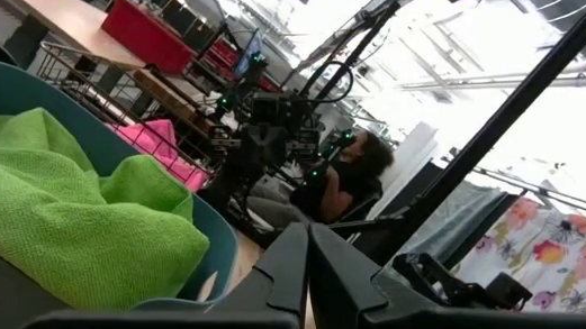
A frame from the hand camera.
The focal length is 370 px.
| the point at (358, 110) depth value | 489cm. |
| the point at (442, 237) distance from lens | 344cm. |
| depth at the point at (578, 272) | 217cm. |
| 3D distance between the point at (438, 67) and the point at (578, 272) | 298cm. |
